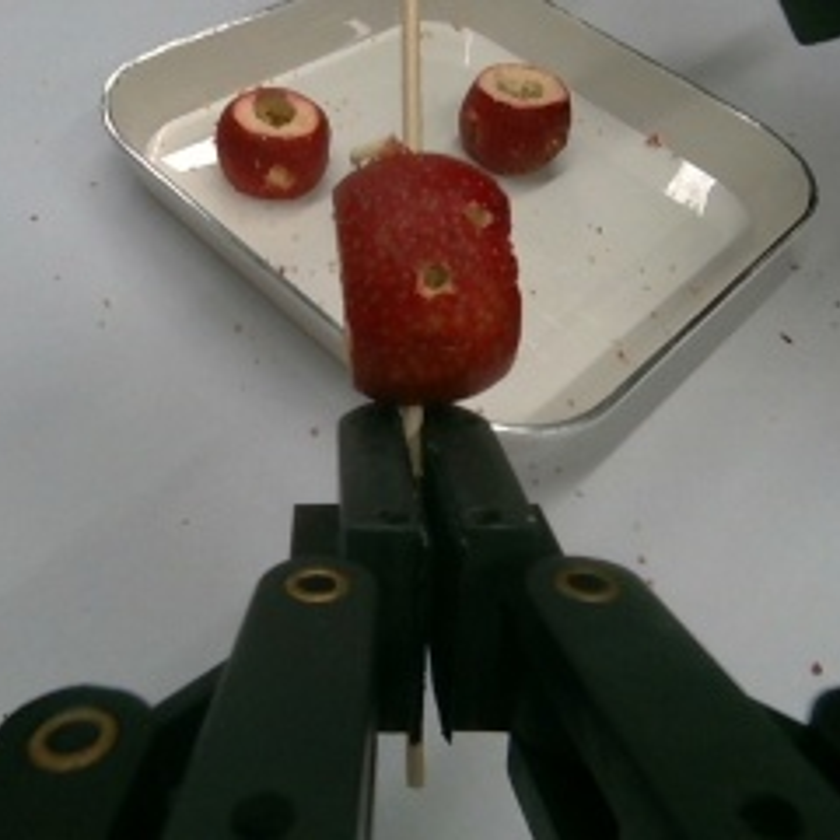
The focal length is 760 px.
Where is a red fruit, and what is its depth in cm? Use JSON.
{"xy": [428, 271], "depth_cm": 7.8}
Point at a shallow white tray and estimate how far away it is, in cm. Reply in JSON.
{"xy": [666, 204], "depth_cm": 21.5}
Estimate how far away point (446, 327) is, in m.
0.08
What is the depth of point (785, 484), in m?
0.17
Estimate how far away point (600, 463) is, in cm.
16.5
